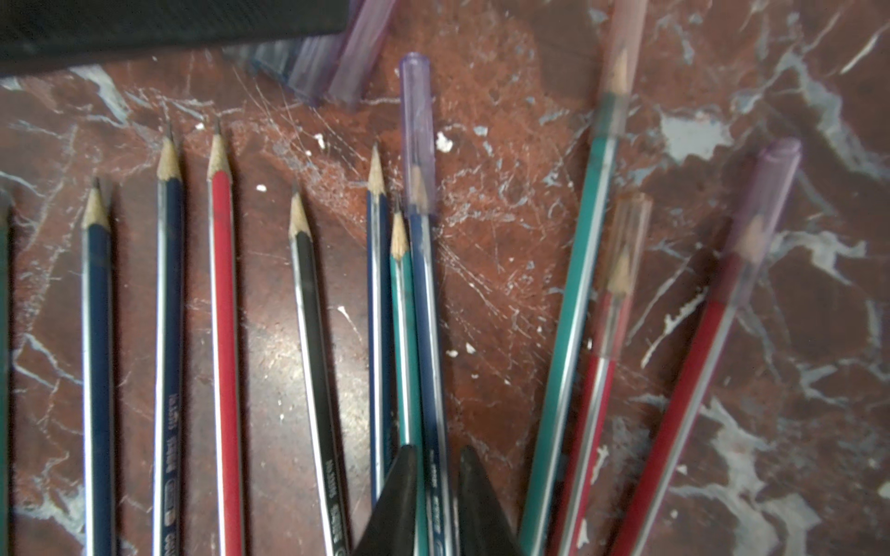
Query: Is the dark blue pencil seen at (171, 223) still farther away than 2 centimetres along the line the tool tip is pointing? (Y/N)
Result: Y.
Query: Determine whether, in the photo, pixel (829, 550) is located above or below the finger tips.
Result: In the photo, pixel (829, 550) is below the finger tips.
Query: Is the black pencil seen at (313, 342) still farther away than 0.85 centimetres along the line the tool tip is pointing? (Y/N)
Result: Y.
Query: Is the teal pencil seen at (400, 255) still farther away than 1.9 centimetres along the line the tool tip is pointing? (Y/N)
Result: Y.
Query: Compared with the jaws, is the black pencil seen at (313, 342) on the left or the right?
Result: I'd say left.
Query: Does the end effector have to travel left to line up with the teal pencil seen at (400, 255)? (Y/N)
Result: Y.
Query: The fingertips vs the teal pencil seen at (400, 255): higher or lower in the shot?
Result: In the shot, the fingertips appear lower than the teal pencil seen at (400, 255).
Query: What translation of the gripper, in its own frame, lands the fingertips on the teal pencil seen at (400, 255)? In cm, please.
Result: You'd move 1.3 centimetres to the left, 4.9 centimetres up and 3.2 centimetres forward.
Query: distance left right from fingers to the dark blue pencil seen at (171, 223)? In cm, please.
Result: 9.1 centimetres to the left, more or less.
